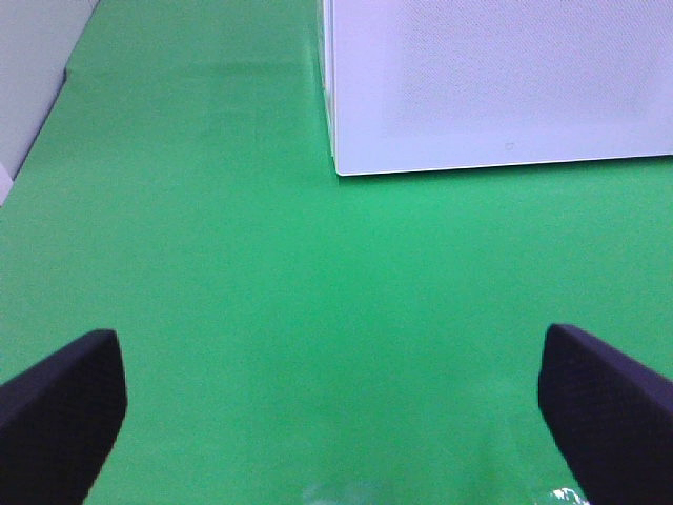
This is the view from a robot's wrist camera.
1. depth from camera for the point at (89, 108)
Roughly is fine.
About 59 cm.
2. Could you estimate how far the point at (434, 336) is from the camera? Roughly is fine.
About 39 cm.
3. Tell me if the point at (574, 456) is nearer to the camera than 7.3 cm. (Y/N)
N.
4. Which lies at the greater depth: the point at (167, 411) or the point at (446, 217)?
The point at (446, 217).
5. Work out how far the point at (318, 291) is from the camera's viewpoint. Roughly is fine.
About 42 cm.
6. Calculate the distance from the point at (194, 237) to the point at (574, 456). Roughly is fine.
About 39 cm.
